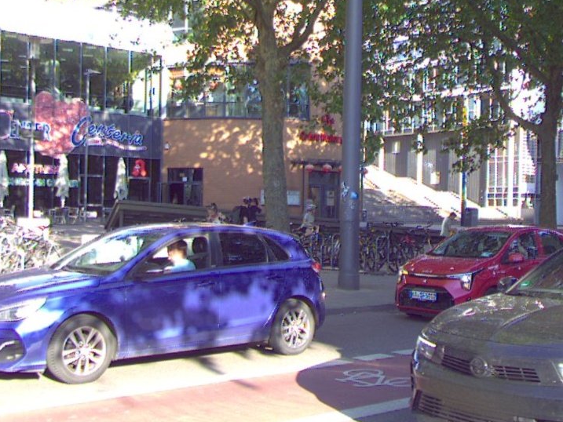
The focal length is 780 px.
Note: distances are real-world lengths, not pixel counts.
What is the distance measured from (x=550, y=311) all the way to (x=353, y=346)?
14.5ft

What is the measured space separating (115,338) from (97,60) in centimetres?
4456

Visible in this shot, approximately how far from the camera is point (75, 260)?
804cm

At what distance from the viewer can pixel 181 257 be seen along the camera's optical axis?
833cm

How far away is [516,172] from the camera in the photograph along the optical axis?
71.5m

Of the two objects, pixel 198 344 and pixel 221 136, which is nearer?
pixel 198 344

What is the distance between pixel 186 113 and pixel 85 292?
39736mm

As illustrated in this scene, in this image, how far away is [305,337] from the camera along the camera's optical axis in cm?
901

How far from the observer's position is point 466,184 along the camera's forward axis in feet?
202

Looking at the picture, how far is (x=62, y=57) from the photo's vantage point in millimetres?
48893

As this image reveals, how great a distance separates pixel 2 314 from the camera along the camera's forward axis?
698 centimetres

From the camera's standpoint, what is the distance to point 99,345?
23.9 ft

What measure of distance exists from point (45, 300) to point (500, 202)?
70048 millimetres

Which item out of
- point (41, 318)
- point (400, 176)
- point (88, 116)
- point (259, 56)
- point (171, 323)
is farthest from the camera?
point (400, 176)

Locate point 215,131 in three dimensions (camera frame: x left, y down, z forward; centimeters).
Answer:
(384, -446, 4529)

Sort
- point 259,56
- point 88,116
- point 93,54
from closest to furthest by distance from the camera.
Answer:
point 259,56 < point 88,116 < point 93,54

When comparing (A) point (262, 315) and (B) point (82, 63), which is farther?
(B) point (82, 63)

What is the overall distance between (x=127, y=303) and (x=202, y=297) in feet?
2.91

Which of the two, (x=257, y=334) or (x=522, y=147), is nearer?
(x=257, y=334)

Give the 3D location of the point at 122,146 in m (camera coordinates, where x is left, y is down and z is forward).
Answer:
(9.17, -3.62, 44.99)

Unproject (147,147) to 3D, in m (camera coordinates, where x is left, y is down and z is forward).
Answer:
(7.95, -3.65, 46.05)

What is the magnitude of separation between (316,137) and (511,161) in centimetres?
3121

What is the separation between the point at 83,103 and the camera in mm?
43542
